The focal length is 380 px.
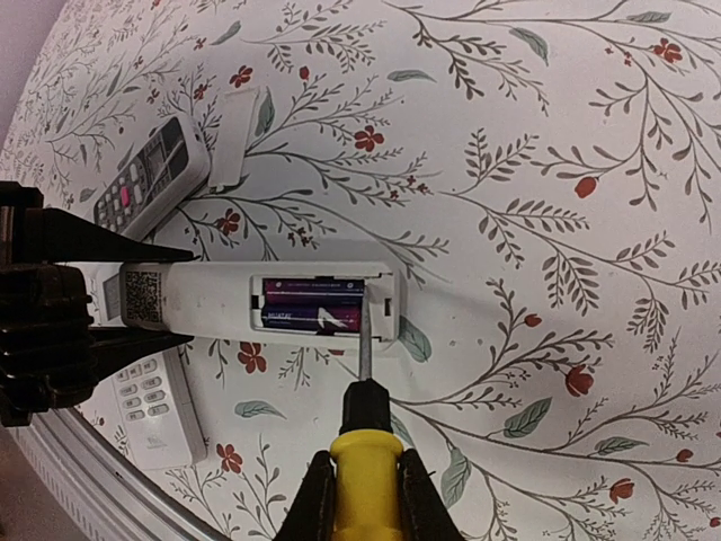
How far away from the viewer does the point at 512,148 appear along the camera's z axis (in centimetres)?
15.3

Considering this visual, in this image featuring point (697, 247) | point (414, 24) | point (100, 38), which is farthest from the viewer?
point (100, 38)

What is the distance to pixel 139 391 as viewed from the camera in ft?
0.642

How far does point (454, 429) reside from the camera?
0.490ft

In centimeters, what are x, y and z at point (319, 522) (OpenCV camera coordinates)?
(-0.8, 4.7, 6.0)

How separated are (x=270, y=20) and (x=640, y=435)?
305 millimetres

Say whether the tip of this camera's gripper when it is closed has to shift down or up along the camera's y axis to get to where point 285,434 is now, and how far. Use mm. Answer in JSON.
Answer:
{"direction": "down", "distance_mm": 30}

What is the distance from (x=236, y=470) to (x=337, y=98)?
0.208 metres

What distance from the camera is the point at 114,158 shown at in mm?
257

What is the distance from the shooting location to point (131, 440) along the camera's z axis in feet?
0.643

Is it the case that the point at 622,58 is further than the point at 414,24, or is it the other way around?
the point at 414,24

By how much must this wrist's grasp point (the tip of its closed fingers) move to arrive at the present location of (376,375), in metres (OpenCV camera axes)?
(0.005, -0.005, 0.071)

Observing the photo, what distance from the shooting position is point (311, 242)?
18.2cm

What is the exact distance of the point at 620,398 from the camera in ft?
0.414

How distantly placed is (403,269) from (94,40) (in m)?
0.458

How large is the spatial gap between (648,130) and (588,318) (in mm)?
89

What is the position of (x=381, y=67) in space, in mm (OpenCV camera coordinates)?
(10, -103, 179)

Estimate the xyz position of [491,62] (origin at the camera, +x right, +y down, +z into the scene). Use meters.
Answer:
(0.062, -0.098, 0.159)

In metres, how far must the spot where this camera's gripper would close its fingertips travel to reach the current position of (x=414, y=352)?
0.071

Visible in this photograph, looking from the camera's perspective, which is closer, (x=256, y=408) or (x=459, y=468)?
(x=459, y=468)

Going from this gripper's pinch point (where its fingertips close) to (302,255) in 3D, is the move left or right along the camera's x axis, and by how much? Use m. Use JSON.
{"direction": "left", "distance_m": 0.030}

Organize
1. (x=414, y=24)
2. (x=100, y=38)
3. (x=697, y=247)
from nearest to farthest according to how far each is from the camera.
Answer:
(x=697, y=247), (x=414, y=24), (x=100, y=38)

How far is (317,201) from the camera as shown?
0.603 feet

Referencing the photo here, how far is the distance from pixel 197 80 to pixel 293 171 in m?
0.120

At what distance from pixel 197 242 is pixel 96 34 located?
0.362 m

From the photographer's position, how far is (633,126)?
0.437 feet
